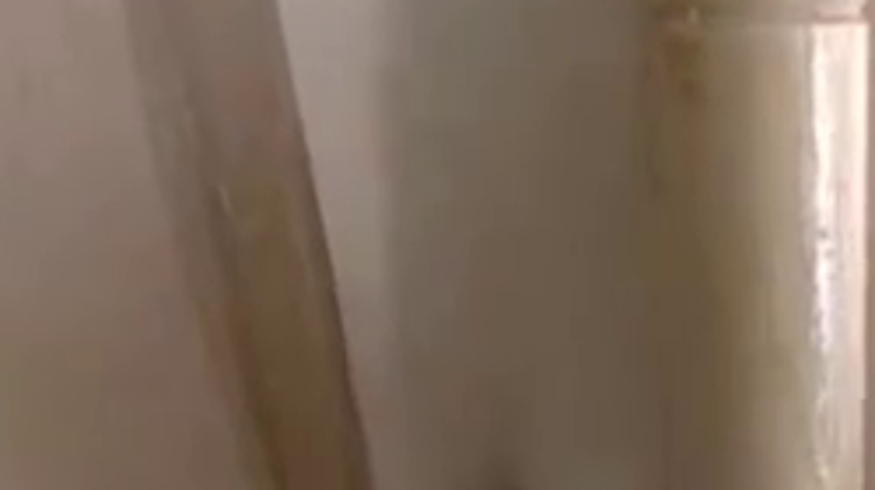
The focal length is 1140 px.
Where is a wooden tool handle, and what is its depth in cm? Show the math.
Location: (754, 253)
Opposite edges: (656, 283), (866, 283)
Span in the image = 866 - 656 = 210 px
Physical span ≈ 1.6 cm
Distance from the camera = focal length * physical span / span in the image = 1140 * 1.6 / 210 = 8.7 cm
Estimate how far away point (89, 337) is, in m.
0.099
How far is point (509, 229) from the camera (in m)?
0.095
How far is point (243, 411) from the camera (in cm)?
10.1
